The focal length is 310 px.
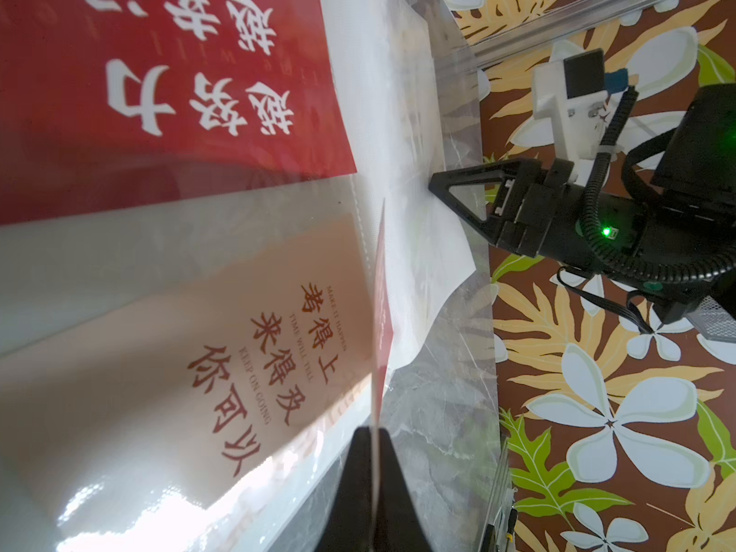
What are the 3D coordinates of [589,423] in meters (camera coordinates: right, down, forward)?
(0.423, 0.265, 0.593)

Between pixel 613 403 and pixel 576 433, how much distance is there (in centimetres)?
9.3

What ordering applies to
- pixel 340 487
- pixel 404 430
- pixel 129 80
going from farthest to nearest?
pixel 404 430 → pixel 129 80 → pixel 340 487

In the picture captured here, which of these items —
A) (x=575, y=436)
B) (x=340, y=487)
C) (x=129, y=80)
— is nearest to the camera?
(x=340, y=487)

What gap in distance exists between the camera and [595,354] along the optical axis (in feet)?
1.872

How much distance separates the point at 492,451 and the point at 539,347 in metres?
0.210

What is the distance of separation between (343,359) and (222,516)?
0.083 meters

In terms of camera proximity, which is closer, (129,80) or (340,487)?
(340,487)

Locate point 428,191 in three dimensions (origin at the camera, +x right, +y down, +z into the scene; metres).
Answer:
(0.057, -0.075, 0.292)

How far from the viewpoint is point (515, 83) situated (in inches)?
22.49

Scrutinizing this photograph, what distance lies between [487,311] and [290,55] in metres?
0.511

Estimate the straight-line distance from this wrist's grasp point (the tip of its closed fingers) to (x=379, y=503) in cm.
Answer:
2.9

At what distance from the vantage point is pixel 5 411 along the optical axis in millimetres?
72

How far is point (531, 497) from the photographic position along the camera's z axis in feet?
2.206

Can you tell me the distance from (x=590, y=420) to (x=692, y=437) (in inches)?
5.44

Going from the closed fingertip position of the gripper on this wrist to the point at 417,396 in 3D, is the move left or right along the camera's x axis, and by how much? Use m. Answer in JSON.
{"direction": "right", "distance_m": 0.046}

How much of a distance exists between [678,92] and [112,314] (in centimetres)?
71.1

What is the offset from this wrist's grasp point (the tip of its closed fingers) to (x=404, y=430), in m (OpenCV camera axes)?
(0.030, 0.071, 0.164)

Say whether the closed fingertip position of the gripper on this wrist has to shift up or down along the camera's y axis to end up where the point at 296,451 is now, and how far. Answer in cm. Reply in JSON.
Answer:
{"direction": "down", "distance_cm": 2.8}

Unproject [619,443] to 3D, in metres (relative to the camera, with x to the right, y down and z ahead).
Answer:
(0.464, 0.288, 0.571)

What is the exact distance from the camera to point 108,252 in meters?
0.087

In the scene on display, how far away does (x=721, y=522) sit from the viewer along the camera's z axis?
0.511m

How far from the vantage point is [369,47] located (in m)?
0.197

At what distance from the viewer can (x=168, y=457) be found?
0.100 meters

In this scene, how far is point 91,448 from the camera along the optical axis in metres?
0.085

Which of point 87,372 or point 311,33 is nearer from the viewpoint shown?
point 87,372
